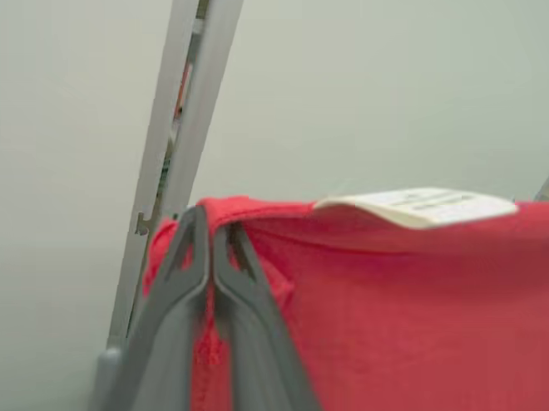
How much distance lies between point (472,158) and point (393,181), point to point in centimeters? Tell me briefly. Around 21.9 cm.
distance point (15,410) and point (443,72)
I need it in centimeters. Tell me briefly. The distance is about 89.2 cm.
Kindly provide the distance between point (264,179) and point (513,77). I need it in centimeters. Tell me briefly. My estimate is 54.9 cm.
